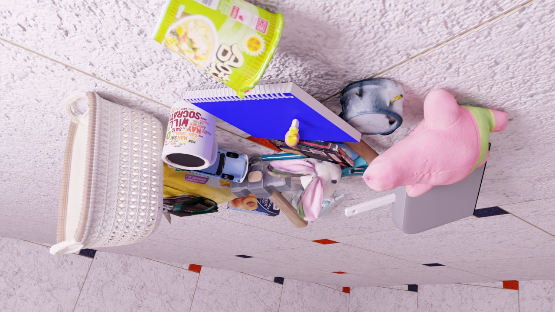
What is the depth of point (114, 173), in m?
0.570
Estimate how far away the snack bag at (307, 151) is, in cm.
67.5
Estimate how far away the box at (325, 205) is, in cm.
104.3
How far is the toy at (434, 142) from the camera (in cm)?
57.2
